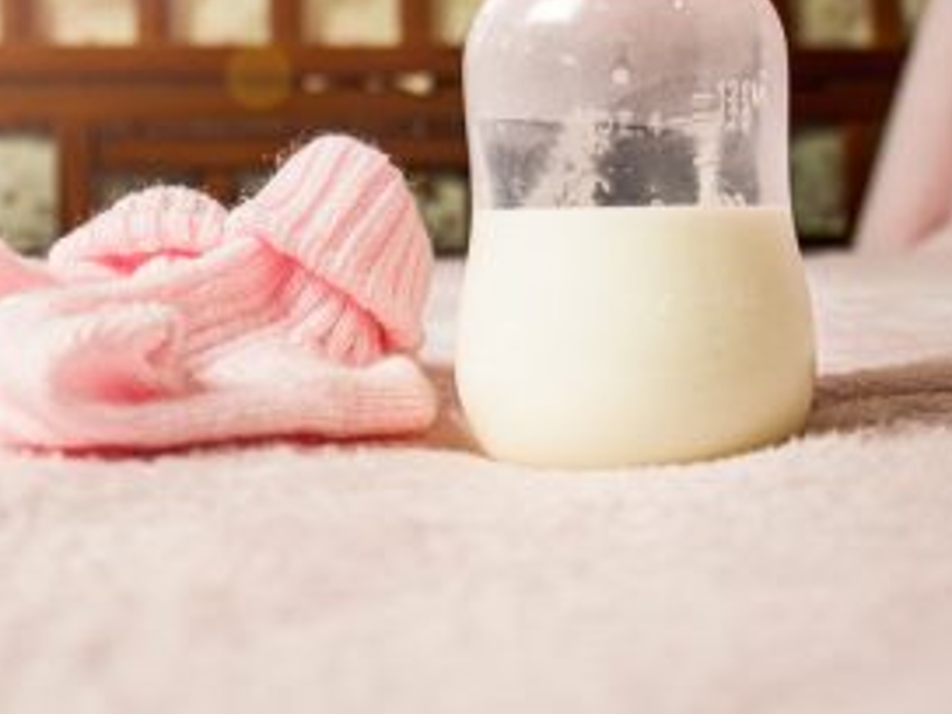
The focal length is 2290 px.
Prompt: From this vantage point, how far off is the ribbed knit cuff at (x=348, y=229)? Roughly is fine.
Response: 458 mm

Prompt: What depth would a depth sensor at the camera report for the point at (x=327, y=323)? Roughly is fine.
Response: 457 mm

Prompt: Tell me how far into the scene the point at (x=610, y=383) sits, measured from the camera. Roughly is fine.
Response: 400 mm

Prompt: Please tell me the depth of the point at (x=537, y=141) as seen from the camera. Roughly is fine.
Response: 460 mm

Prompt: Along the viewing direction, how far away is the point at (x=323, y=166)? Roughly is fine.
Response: 464 mm

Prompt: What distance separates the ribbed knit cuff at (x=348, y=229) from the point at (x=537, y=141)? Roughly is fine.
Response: 42 mm

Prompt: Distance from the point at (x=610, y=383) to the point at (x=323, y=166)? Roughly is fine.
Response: 90 mm

